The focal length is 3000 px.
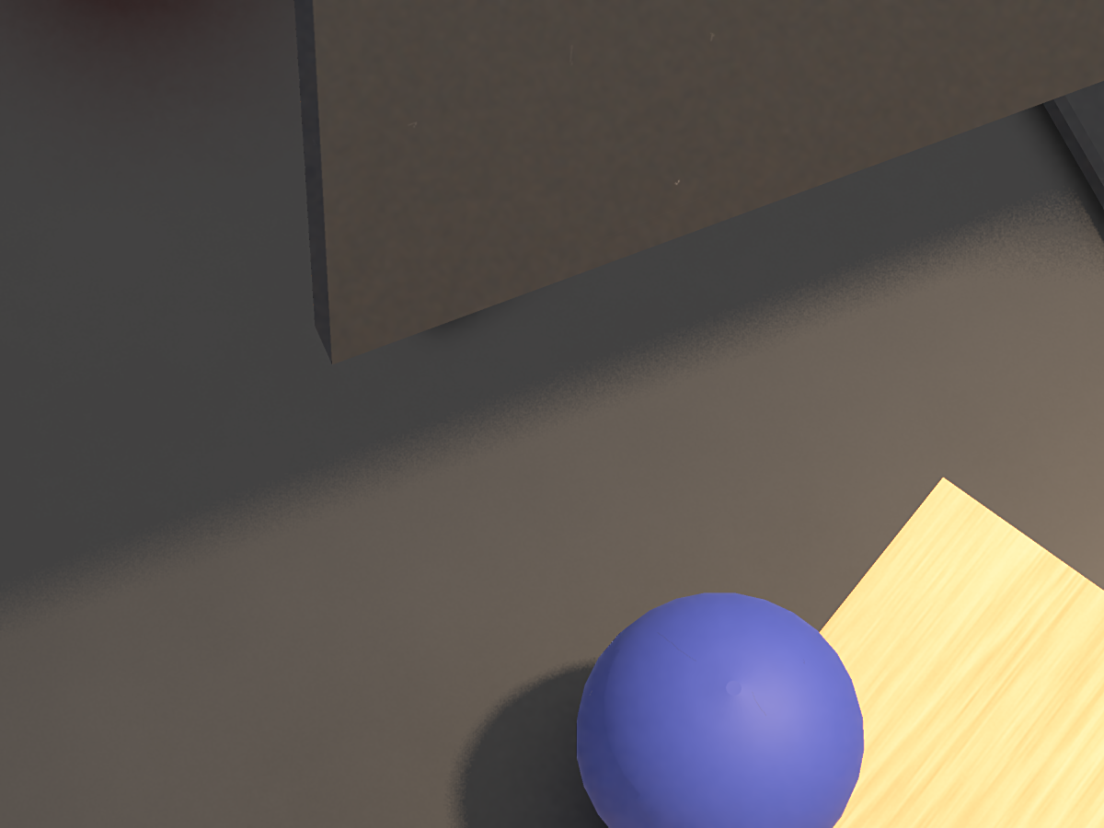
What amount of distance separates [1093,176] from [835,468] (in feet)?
0.305

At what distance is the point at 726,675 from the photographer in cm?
56.7

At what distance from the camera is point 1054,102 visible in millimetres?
681

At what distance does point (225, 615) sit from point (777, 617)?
0.122 meters

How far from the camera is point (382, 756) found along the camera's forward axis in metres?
0.617

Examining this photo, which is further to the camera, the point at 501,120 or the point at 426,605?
the point at 426,605

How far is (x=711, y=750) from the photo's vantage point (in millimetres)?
563

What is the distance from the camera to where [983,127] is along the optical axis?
686 mm

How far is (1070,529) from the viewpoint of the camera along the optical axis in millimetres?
645

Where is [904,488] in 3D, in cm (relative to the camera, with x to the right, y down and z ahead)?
(7.6, 1.6, 64.7)

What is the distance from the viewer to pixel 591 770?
580 mm

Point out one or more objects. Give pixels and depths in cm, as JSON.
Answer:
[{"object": "ball", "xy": [719, 720], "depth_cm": 56.4}]

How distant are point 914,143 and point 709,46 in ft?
0.249

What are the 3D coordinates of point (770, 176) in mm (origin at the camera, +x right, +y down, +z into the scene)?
(38, -41, 521)

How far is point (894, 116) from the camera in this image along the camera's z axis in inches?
20.49

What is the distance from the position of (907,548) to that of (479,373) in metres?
0.100

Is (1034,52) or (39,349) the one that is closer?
(1034,52)
